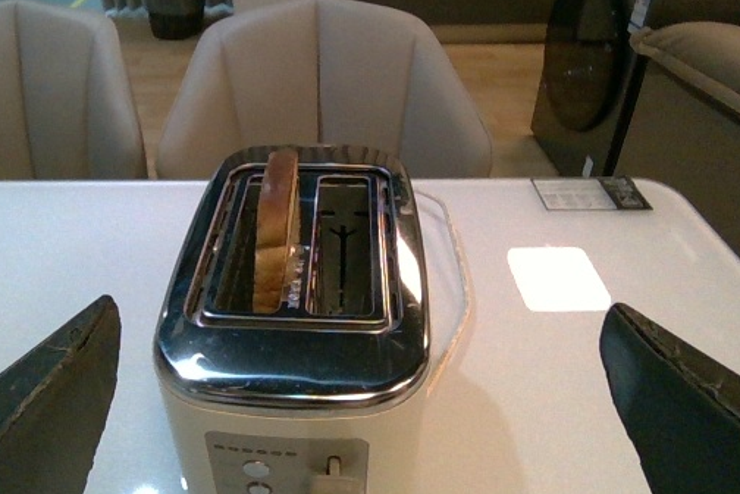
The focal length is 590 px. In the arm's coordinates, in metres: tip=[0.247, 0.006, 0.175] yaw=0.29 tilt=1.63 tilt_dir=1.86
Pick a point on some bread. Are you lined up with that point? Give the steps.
Bread: at (273, 228)
Spot straight below the gripper: below the picture
Gap right in the picture ≈ -0.034 m
Gap up in the picture ≈ 0.221 m
Picture right, in the arm's axes = (cos(yaw), sin(yaw)) = (cos(0.29), sin(0.29)) = (0.958, 0.286)
Picture up, in the arm's axes = (-sin(yaw), cos(yaw)) = (-0.286, 0.958)
Move = gap right * picture right + gap up * picture up = -0.034 * (0.958, 0.286) + 0.221 * (-0.286, 0.958) = (-0.096, 0.202) m
Target = tip + move = (0.247, 0.006) + (-0.096, 0.202) = (0.151, 0.208) m
Distance to move = sqrt((-0.096)^2 + 0.202^2) = 0.224 m
Lined up (within 0.02 m)? 0.224 >= 0.02, so no
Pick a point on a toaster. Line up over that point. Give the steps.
Toaster: at (297, 416)
Spot straight below the gripper: below the picture
Gap right in the picture ≈ -0.019 m
Gap up in the picture ≈ 0.122 m
Picture right, in the arm's axes = (cos(yaw), sin(yaw)) = (cos(0.29), sin(0.29)) = (0.958, 0.286)
Picture up, in the arm's axes = (-sin(yaw), cos(yaw)) = (-0.286, 0.958)
Move = gap right * picture right + gap up * picture up = -0.019 * (0.958, 0.286) + 0.122 * (-0.286, 0.958) = (-0.053, 0.111) m
Target = tip + move = (0.247, 0.006) + (-0.053, 0.111) = (0.194, 0.117) m
Distance to move = sqrt((-0.053)^2 + 0.111^2) = 0.123 m
Lined up to begin with (within 0.02 m)? 0.123 >= 0.02, so no
